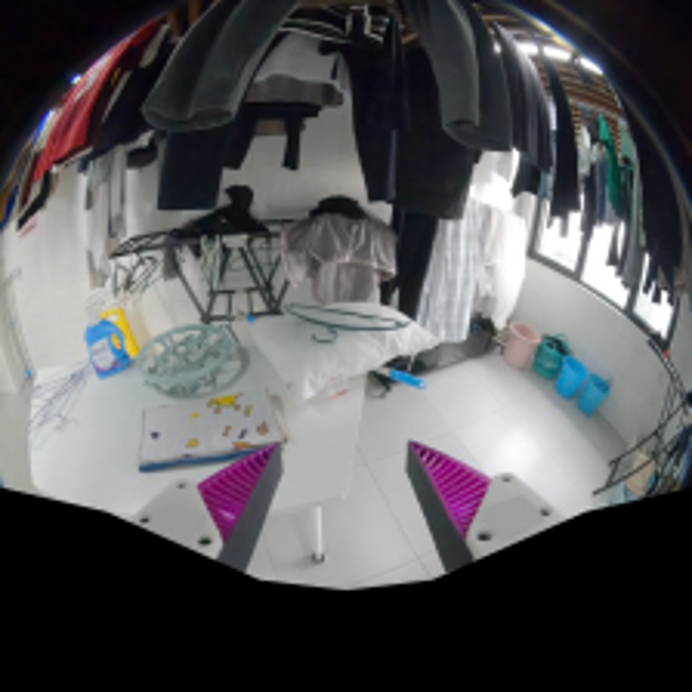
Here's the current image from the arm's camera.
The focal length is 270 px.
- I want to know how far the grey garment located at [335, 248] is from the camera. Use m. Digits only. (Use n/a if it's out of view.)
= 1.24
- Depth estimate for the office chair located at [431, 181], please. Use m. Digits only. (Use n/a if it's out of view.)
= n/a
